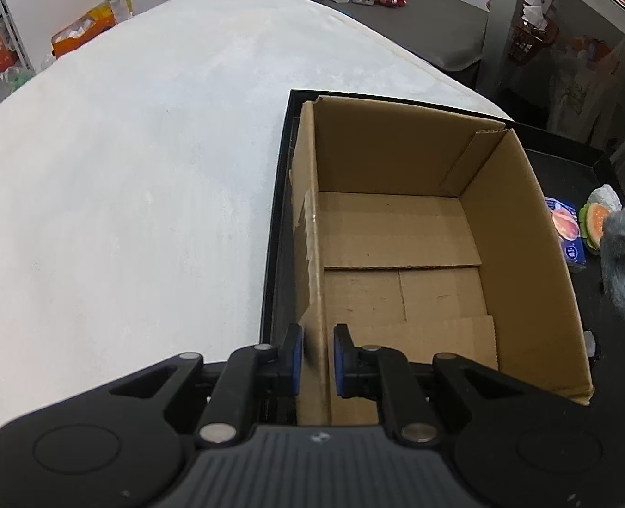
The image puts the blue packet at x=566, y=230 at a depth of 27 cm.
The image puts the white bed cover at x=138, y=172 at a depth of 29 cm.
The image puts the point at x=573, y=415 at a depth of 5 cm.
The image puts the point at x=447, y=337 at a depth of 23 cm.
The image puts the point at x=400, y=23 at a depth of 52 cm.
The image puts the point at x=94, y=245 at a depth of 25 cm.
